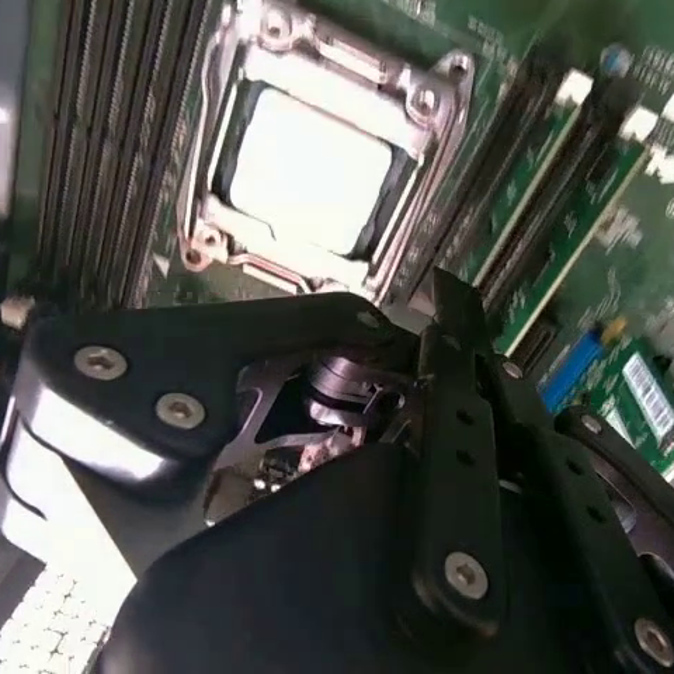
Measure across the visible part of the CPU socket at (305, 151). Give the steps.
Actual size ≈ 7.4 cm
Edge pixels: (208, 129), (441, 182)
Size in the image = √((441 - 208)² + (182 - 129)²) = 239 px
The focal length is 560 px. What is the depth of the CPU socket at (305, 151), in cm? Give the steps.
Depth = focal length · actual size / size in the image = 560 · 7.4 / 239 = 17.3 cm
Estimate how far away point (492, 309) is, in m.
0.199
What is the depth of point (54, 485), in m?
0.072
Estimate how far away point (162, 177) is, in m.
0.183
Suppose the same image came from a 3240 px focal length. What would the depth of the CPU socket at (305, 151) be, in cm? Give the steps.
Depth = focal length · actual size / size in the image = 3240 · 7.4 / 239 = 100.3 cm
